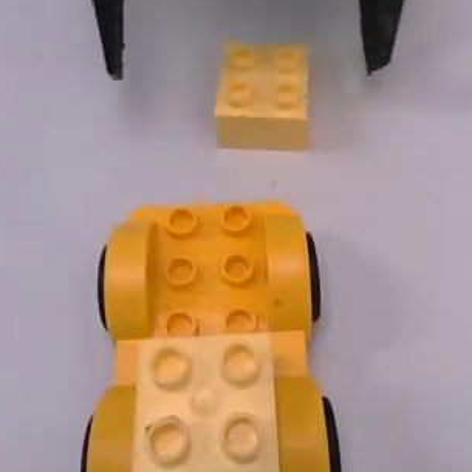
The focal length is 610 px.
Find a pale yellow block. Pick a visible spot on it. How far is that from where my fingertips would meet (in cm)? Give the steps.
Where the fingertips would meet: at (272, 396), depth ≈ 9.5 cm
Pale yellow block: at (260, 106), depth ≈ 20.8 cm
Ahead = object depth - fingertip depth = 20.8 - 9.5 = 11.3 cm
Right of the fingertips ≈ -0.3 cm
Down from the fingertips ≈ -5.8 cm
Total distance = sqrt(ahead^2 + right^2 + down^2) = sqrt(11.3^2 + (-0.3)^2 + (-5.8)^2) = 12.7 cm
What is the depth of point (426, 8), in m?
0.262
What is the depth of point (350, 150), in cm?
22.1
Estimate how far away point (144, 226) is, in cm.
17.2
